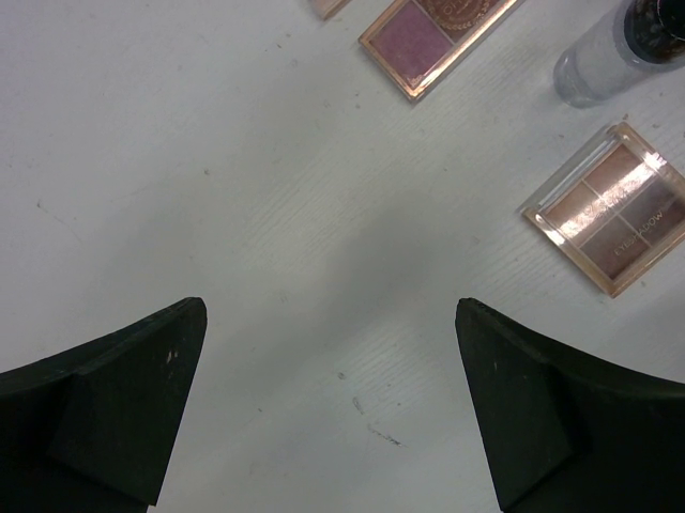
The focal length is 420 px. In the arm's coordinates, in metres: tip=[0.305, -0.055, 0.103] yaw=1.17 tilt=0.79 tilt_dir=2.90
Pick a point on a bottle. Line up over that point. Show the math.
Bottle: at (636, 43)
Spot straight below the gripper: (363, 271)
Error right in the picture ≈ 0.109 m
Error up in the picture ≈ 0.095 m
Picture right, in the arm's axes = (cos(yaw), sin(yaw)) = (cos(1.17), sin(1.17)) = (0.390, 0.921)
Picture up, in the arm's axes = (-sin(yaw), cos(yaw)) = (-0.921, 0.390)
Move = error right * picture right + error up * picture up = 0.109 * (0.390, 0.921) + 0.095 * (-0.921, 0.390) = (-0.045, 0.137) m
Goal = tip + move = (0.305, -0.055) + (-0.045, 0.137) = (0.260, 0.082) m
Length of the move = sqrt((-0.045)^2 + 0.137^2) = 0.144 m
Lined up before the move (within 0.02 m)? 0.144 >= 0.02, so no
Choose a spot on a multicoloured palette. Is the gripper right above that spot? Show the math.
Multicoloured palette: at (420, 37)
Spot straight below the gripper: (363, 271)
Error right in the picture ≈ 0.032 m
Error up in the picture ≈ 0.130 m
Picture right, in the arm's axes = (cos(yaw), sin(yaw)) = (cos(1.17), sin(1.17)) = (0.390, 0.921)
Picture up, in the arm's axes = (-sin(yaw), cos(yaw)) = (-0.921, 0.390)
Move = error right * picture right + error up * picture up = 0.032 * (0.390, 0.921) + 0.130 * (-0.921, 0.390) = (-0.107, 0.080) m
Goal = tip + move = (0.305, -0.055) + (-0.107, 0.080) = (0.198, 0.025) m
Length of the move = sqrt((-0.107)^2 + 0.080^2) = 0.134 m
Lined up (within 0.02 m)? 0.134 >= 0.02, so no
